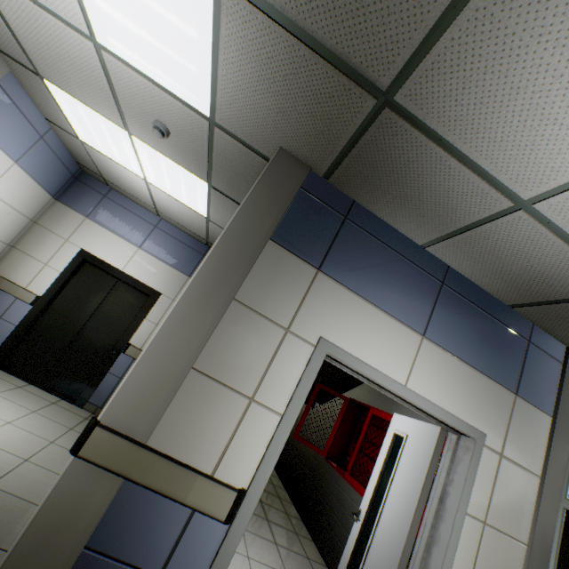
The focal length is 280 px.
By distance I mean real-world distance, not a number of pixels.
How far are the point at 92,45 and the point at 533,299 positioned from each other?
158 inches

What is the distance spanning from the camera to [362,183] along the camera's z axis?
6.88 feet

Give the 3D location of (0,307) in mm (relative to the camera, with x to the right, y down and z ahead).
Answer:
(-4388, 350, 4395)

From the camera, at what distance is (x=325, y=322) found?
6.72ft

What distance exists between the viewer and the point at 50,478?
2.70m

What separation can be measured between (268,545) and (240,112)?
4.75m

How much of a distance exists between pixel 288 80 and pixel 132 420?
2.15 metres

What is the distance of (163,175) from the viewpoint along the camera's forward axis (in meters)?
3.62

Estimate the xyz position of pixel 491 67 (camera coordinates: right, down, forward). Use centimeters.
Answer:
(86, -90, 118)

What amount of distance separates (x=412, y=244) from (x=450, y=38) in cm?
144

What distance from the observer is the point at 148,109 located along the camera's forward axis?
256 cm

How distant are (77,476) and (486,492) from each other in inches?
109

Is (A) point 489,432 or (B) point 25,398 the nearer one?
(A) point 489,432

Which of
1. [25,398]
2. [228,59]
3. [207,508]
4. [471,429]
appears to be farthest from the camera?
[25,398]

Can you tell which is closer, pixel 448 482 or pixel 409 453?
pixel 448 482

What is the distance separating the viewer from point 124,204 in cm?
515

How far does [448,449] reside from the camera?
2.28 metres

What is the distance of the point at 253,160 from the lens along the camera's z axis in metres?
2.47

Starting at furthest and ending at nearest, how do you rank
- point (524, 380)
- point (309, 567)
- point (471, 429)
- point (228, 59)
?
1. point (309, 567)
2. point (524, 380)
3. point (471, 429)
4. point (228, 59)

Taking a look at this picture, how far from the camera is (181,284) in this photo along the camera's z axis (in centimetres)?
518

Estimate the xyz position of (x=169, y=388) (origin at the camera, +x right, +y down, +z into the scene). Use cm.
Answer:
(-68, 61, 168)

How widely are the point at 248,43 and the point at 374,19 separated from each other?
0.72 metres

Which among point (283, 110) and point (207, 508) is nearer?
point (207, 508)
